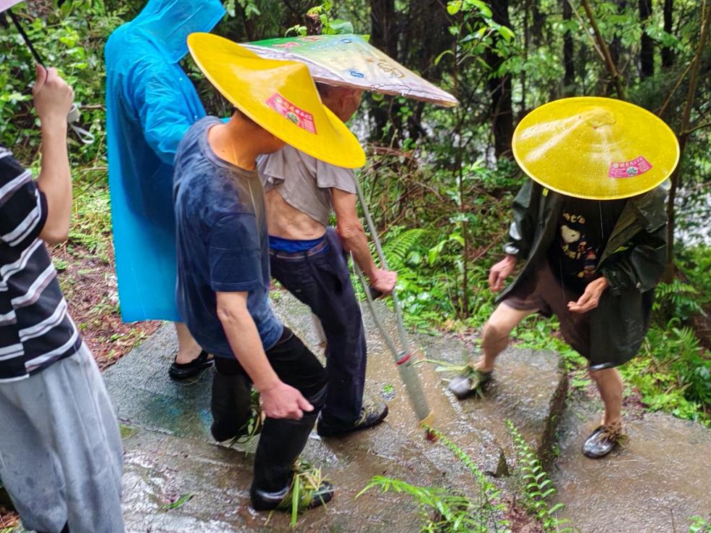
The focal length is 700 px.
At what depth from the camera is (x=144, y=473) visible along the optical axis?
3.07 m

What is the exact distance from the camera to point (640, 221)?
10.1 feet

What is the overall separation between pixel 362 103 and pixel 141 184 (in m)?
5.64

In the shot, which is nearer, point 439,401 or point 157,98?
point 157,98

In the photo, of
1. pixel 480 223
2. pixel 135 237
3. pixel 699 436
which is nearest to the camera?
pixel 135 237

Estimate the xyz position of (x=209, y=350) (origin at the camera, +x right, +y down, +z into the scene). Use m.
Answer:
(-0.54, 0.31, 2.60)

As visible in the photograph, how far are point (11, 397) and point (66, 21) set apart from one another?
609 cm

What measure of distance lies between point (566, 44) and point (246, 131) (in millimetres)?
6833

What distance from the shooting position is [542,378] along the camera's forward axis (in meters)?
4.06

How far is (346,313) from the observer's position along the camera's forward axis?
121 inches

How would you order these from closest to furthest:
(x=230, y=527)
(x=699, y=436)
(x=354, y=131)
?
(x=230, y=527), (x=699, y=436), (x=354, y=131)

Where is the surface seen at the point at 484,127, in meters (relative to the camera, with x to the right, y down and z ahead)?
(1.55, -1.66, 8.41)

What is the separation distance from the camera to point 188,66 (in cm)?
745

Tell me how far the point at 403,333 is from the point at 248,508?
3.37 feet

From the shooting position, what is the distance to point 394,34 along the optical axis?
7913 mm

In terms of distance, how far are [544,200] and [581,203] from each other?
0.18 m

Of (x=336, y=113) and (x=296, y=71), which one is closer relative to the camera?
(x=296, y=71)

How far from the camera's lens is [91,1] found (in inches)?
290

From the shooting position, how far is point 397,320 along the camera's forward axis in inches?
129

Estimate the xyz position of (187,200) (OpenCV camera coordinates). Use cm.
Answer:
(-54, -21, 227)

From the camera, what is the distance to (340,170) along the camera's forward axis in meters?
2.88

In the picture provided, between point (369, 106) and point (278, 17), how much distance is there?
1.72 metres

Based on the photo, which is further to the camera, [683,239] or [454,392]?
[683,239]
